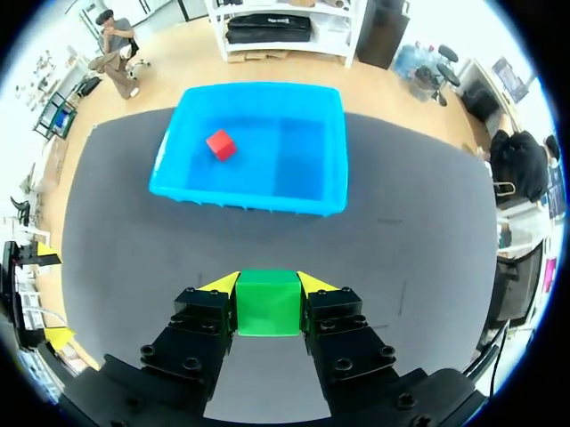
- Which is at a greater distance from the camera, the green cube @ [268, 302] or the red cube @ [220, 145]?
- the red cube
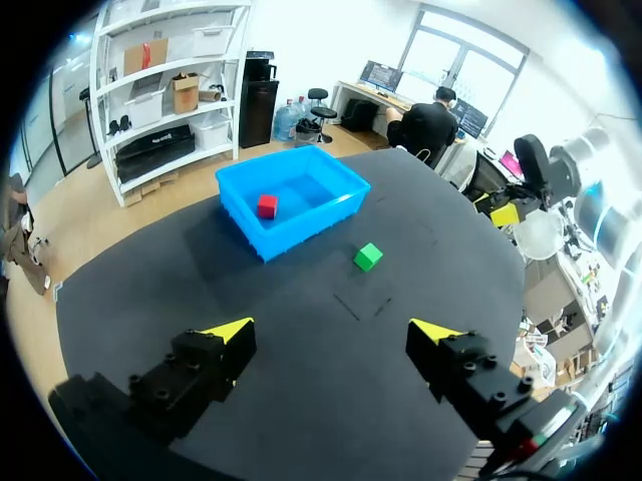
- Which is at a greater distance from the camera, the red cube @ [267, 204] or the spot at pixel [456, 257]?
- the spot at pixel [456, 257]
